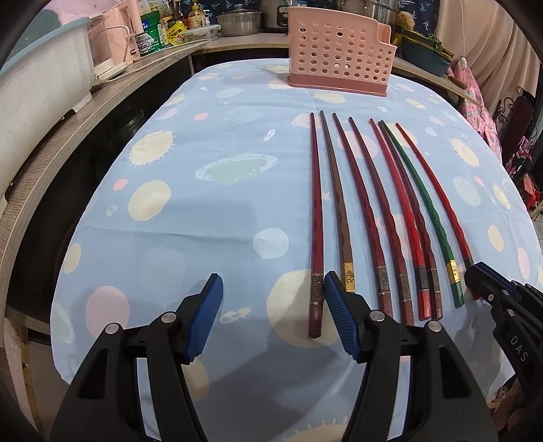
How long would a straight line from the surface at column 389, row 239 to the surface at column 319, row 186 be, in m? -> ~0.071 m
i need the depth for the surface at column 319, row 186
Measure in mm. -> ~167 mm
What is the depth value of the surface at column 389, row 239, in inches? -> ~5.5 in
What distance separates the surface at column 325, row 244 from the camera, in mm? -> ~141 mm
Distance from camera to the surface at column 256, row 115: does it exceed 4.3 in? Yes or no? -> yes
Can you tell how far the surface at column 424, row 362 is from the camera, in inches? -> ~1.9 in
